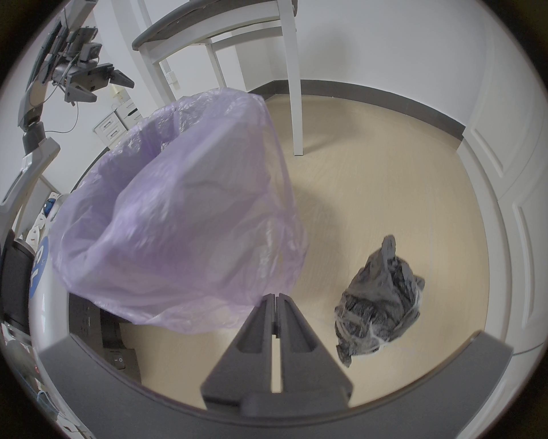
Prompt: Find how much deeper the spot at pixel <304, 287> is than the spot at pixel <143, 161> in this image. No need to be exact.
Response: 8 cm farther.

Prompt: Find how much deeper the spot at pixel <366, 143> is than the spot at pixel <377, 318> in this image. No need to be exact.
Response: 30 cm farther.

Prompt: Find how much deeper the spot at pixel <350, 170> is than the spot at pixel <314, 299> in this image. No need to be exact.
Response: 13 cm farther.

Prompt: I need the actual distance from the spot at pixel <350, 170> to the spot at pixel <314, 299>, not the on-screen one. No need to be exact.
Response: Best guess: 32 cm.

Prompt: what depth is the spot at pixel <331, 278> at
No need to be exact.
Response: That's 24 cm.

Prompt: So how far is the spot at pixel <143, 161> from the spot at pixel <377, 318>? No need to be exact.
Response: roughly 34 cm

